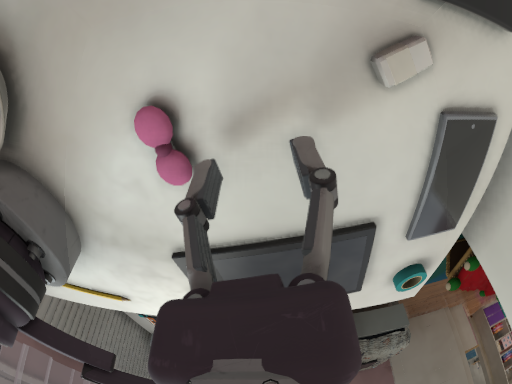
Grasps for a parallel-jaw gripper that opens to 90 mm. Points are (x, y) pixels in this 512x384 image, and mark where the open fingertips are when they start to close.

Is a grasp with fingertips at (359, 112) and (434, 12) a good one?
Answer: Yes

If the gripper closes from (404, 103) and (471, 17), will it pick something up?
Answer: No

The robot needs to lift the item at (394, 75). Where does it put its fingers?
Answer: [[386, 28], [409, 88]]

